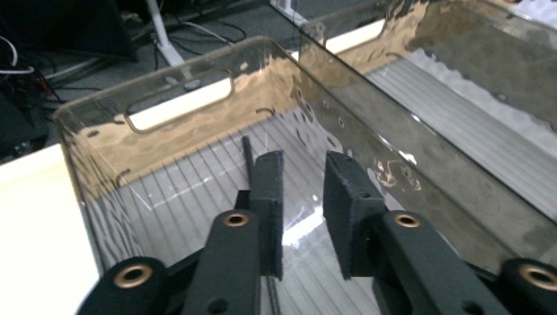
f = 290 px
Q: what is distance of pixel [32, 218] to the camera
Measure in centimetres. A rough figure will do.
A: From the viewpoint of this photo, pixel [32, 218] is 21 centimetres away.
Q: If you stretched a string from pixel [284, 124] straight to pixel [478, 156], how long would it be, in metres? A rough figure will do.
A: A straight line from pixel [284, 124] to pixel [478, 156] would be 0.18 metres long.
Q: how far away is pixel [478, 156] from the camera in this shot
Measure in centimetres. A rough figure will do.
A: The z-distance from the camera to pixel [478, 156] is 25 centimetres.
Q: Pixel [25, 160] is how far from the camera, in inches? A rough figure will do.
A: The estimated depth of pixel [25, 160] from the camera is 9 inches.
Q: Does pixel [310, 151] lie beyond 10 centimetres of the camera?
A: yes
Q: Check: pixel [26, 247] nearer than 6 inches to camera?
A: no
